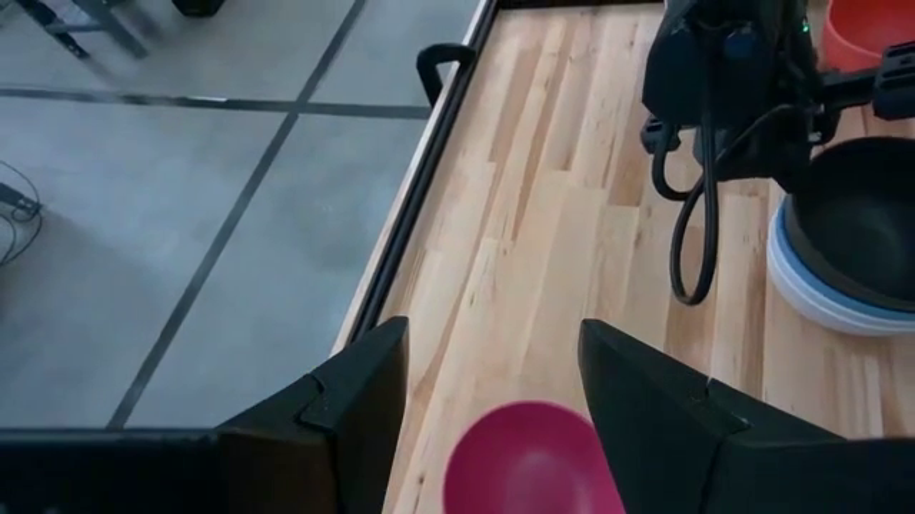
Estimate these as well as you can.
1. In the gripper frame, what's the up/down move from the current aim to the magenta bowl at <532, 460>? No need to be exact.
That's 25 cm down, gripper frame.
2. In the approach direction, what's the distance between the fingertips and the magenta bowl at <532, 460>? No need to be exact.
23 cm along the approach axis.
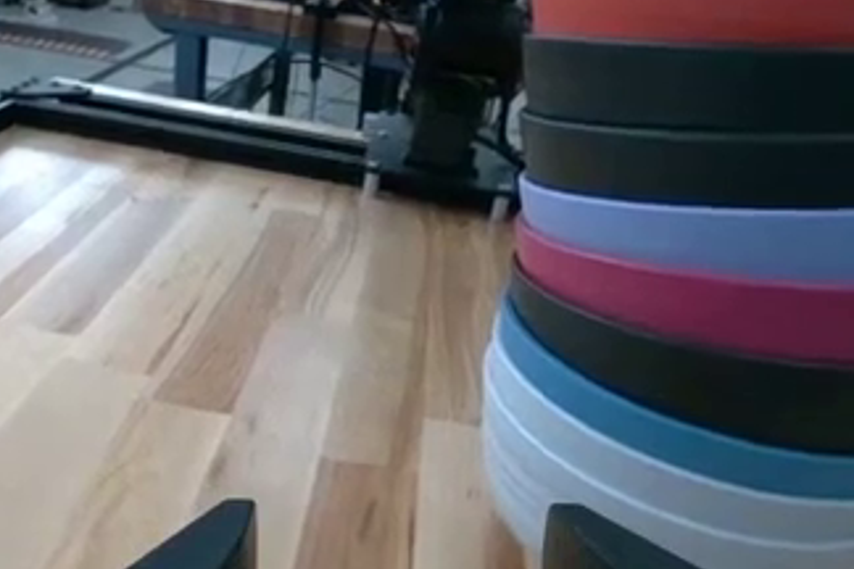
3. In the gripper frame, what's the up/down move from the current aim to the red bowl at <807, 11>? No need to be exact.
That's 7 cm up, gripper frame.
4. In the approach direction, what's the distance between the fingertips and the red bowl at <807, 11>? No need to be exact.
10 cm along the approach axis.
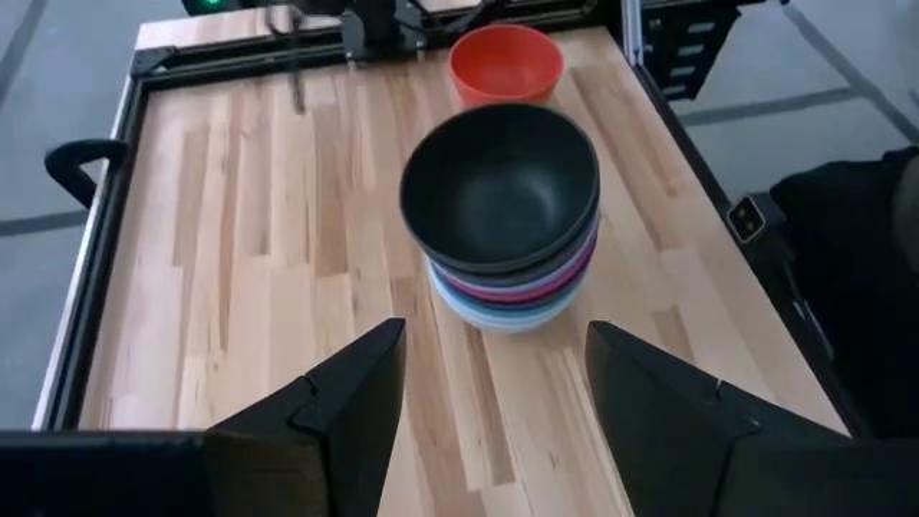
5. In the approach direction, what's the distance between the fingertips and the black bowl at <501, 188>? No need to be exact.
30 cm along the approach axis.
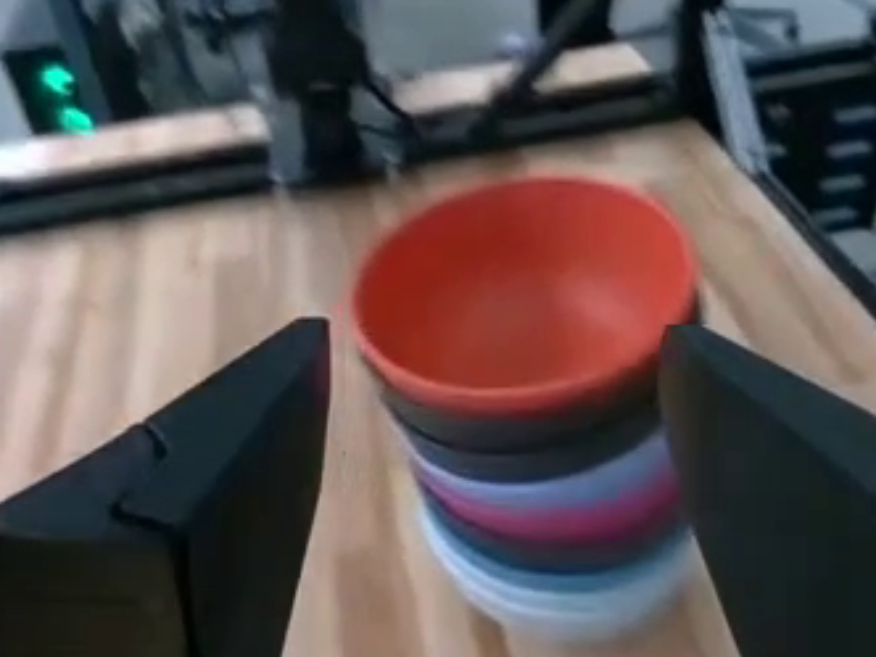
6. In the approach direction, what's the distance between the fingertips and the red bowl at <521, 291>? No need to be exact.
29 cm along the approach axis.
